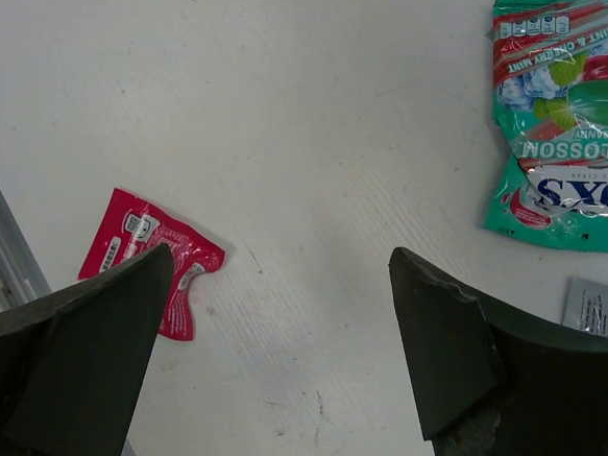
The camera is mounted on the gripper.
[request] How much approach distance remains between the fingertips and the silver-grey snack packet near (x=597, y=310)?
A. 0.023 m
B. 0.036 m
C. 0.015 m
[reply] B
[request] Find the left/right offset of the silver-grey snack packet near (x=597, y=310) relative to the tips of the gripper.
A. left 0.200 m
B. right 0.200 m
[reply] B
